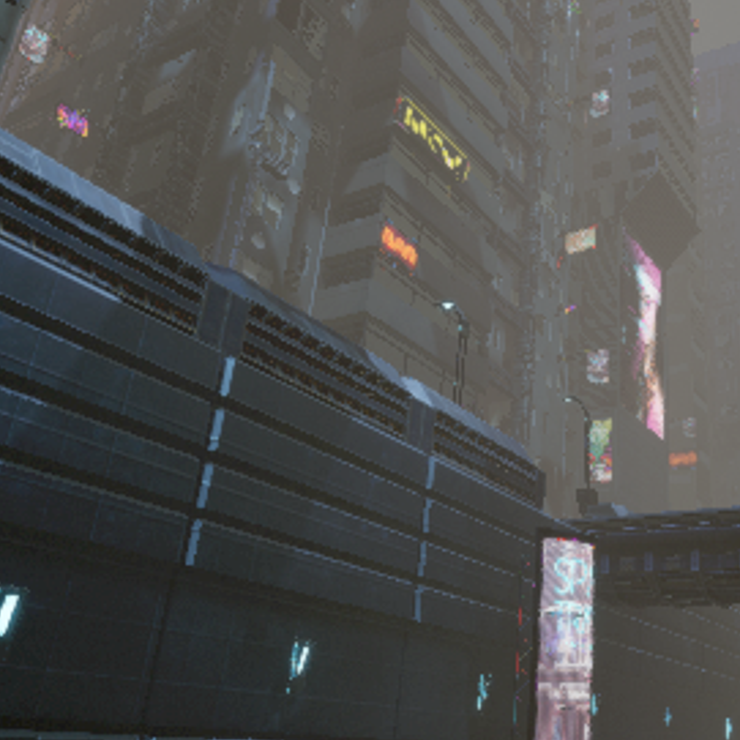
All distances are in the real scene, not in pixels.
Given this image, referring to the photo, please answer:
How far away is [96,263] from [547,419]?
4042cm

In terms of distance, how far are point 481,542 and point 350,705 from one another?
5407 millimetres

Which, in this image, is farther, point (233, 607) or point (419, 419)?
point (419, 419)

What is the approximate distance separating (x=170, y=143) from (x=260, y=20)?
19.8 ft

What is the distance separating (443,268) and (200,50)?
1352 cm

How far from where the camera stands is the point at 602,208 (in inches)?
2488

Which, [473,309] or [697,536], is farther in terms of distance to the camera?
[473,309]

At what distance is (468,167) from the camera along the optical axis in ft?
137

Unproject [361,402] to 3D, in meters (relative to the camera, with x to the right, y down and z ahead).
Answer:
(-0.04, 0.68, 18.69)

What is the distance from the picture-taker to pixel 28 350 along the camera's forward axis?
1270cm

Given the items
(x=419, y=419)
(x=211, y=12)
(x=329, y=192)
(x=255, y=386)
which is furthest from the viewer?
(x=329, y=192)

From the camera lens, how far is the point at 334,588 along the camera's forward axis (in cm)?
1656

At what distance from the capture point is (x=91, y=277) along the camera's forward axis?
14.2 metres

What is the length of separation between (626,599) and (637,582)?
46.5 inches

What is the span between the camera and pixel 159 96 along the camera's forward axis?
126ft

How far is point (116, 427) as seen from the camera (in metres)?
13.8

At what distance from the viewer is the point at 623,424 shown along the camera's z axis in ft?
186

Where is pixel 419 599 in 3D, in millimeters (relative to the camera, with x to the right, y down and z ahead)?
(1154, 4815, 18510)

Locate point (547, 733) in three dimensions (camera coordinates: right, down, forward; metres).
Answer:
(4.65, 9.30, 22.07)

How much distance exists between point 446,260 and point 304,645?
26762 mm

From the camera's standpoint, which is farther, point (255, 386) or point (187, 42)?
point (187, 42)

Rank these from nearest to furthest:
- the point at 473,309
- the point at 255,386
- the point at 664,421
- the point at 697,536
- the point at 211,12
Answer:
the point at 255,386
the point at 697,536
the point at 211,12
the point at 473,309
the point at 664,421

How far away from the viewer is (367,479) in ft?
58.2
